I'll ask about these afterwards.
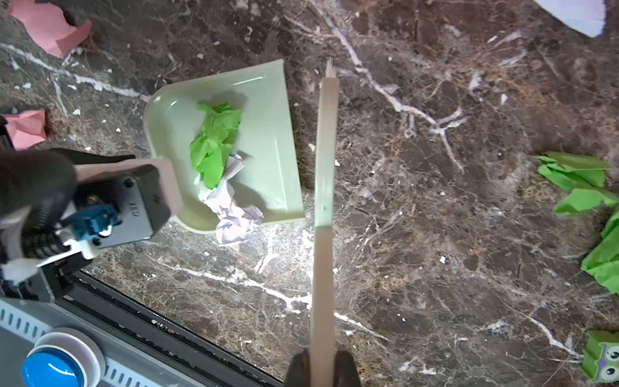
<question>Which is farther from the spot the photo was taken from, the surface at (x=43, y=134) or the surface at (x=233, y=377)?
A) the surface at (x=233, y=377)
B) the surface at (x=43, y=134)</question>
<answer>A)</answer>
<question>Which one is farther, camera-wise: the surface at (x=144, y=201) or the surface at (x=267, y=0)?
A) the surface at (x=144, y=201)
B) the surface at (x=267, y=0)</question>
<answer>B)</answer>
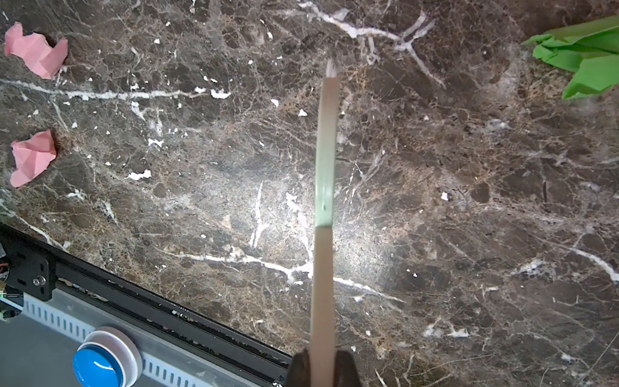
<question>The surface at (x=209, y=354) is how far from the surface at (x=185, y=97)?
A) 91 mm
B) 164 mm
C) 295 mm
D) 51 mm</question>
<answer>C)</answer>
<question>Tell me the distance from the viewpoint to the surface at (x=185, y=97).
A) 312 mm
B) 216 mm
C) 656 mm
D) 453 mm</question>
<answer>A)</answer>
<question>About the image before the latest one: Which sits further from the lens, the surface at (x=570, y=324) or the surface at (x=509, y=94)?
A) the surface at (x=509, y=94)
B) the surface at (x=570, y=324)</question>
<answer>B)</answer>
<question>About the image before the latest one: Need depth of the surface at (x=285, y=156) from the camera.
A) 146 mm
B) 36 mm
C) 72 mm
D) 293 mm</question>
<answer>D)</answer>
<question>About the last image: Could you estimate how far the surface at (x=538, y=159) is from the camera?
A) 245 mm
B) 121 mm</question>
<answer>A)</answer>
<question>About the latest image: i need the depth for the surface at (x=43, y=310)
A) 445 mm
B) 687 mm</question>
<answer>A)</answer>
